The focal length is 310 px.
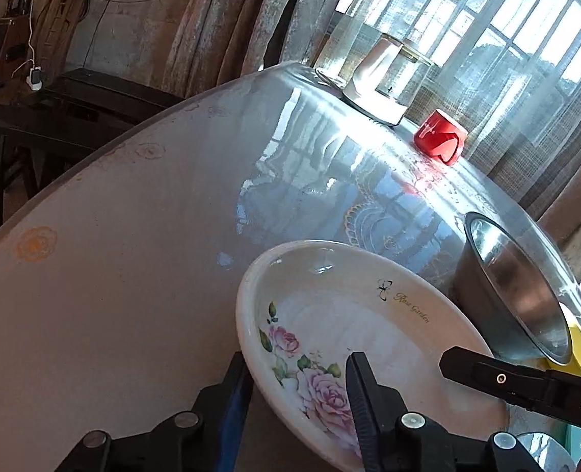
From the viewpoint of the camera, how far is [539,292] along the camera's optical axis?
26.6cm

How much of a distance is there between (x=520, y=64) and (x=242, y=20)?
958 mm

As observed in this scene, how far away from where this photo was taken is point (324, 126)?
413 millimetres

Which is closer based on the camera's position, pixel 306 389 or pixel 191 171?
pixel 306 389

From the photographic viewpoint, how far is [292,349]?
0.137 m

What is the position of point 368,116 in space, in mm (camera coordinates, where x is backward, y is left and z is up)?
(-565, -148, 234)

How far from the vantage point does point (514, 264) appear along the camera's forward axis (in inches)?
11.16

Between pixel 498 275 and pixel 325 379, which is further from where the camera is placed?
pixel 498 275

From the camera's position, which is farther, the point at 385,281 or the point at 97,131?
the point at 97,131

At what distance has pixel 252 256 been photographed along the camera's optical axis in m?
0.191

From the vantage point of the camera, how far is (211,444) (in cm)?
6.4

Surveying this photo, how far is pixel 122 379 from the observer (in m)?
0.110

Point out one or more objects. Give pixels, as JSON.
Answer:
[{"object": "barred window", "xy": [496, 8]}]

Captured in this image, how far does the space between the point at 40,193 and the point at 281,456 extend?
0.212 meters

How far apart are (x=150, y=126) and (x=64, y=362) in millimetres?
221

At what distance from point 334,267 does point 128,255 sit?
11.8cm

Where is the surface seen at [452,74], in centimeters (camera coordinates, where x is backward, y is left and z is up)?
(-89.1, -55.5, 59.1)

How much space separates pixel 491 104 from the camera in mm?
862
